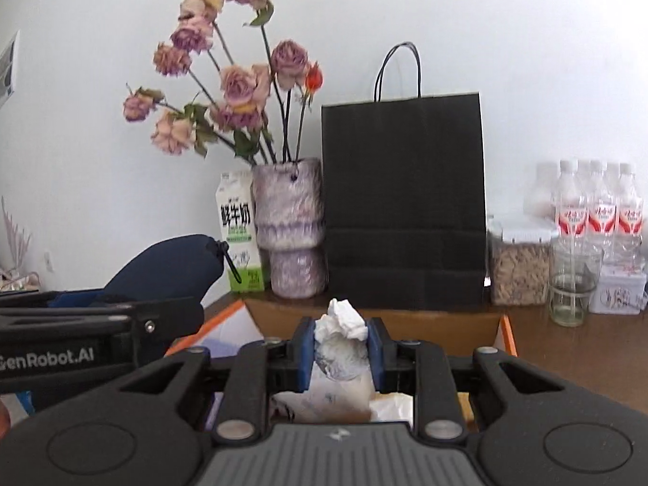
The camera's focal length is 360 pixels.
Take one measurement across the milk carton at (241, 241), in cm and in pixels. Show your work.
Real span ≈ 23.5 cm
Edges: (232, 172), (249, 291)
Span in the image = √((249 − 232)² + (291 − 172)²) = 120 px
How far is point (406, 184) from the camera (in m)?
0.522
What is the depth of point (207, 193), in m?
0.773
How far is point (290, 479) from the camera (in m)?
0.043
